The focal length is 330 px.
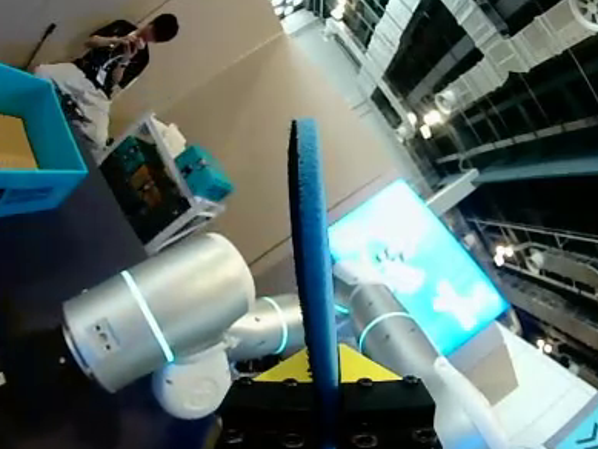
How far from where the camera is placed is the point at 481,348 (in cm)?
202.5

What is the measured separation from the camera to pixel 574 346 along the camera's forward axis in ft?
17.838

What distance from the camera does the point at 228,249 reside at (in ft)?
1.045

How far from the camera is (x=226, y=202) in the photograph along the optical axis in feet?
7.902

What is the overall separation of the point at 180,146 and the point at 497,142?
564.0 centimetres

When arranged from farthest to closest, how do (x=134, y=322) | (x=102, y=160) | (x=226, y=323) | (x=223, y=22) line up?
(x=223, y=22) > (x=102, y=160) > (x=226, y=323) > (x=134, y=322)

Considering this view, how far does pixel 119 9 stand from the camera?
1639 mm

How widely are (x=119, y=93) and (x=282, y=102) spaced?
1.259 metres

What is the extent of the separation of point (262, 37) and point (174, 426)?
272.8 cm

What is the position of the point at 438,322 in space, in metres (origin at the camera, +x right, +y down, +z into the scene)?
(0.738, 0.527, 1.569)

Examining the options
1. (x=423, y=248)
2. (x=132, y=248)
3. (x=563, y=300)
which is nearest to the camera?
(x=132, y=248)

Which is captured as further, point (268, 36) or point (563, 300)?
point (563, 300)

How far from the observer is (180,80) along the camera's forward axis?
2.398 m

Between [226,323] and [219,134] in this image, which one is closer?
[226,323]

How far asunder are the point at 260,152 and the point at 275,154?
0.121 m

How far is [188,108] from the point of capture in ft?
8.268

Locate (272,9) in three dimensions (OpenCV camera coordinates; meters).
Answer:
(-0.257, -1.749, 2.246)

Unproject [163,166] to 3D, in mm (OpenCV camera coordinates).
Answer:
(-906, -377, 2013)

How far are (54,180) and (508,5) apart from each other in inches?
182.79

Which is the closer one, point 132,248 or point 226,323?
point 226,323

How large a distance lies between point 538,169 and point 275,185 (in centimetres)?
451.6

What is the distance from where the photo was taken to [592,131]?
9.956 feet

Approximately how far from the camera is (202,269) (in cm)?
29.2
